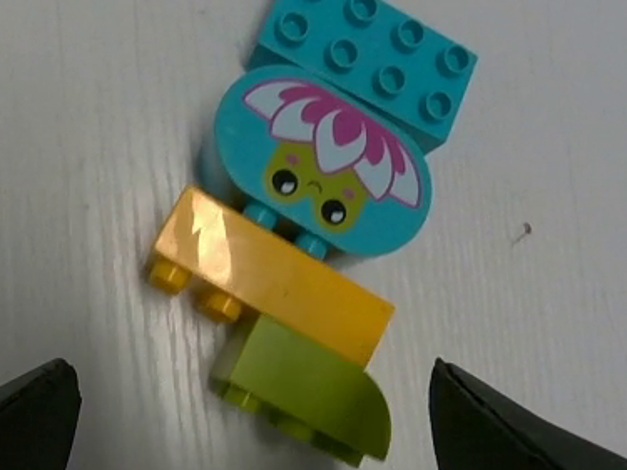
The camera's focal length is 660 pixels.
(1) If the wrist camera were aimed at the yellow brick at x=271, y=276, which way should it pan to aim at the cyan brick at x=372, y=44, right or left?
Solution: Right
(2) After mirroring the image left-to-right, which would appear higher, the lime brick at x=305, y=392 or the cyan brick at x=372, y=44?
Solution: The cyan brick
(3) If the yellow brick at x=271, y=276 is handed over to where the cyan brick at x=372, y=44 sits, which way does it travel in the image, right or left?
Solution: Right
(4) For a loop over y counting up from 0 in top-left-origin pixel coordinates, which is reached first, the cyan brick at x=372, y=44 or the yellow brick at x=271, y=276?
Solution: The cyan brick
